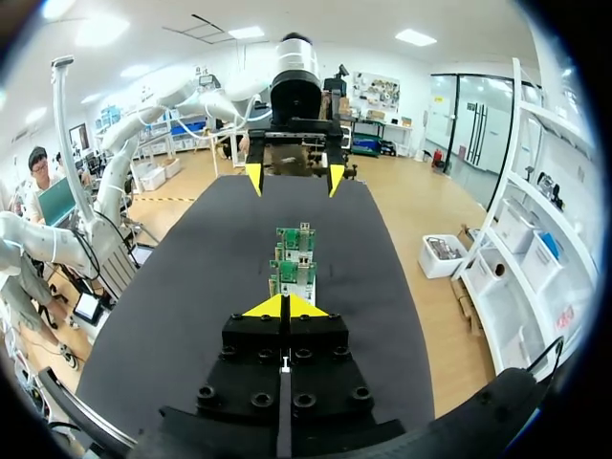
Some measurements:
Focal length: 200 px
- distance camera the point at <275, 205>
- about 68.8 cm
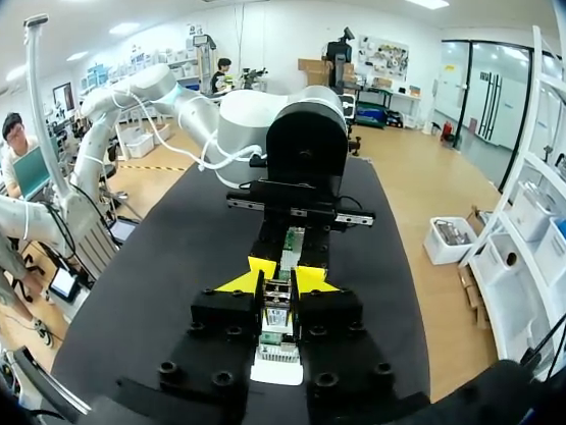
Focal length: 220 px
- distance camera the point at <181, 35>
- about 296.5 cm
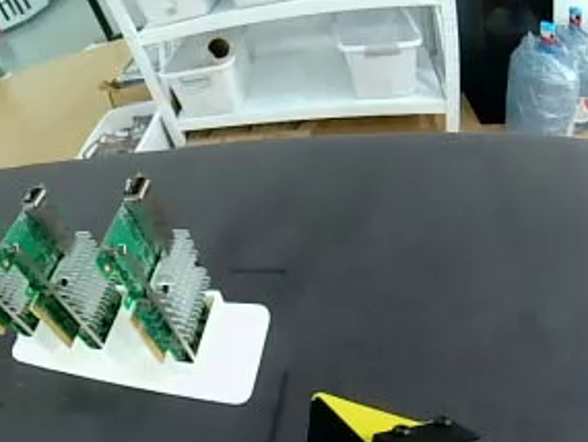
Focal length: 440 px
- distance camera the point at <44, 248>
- about 23.7 cm
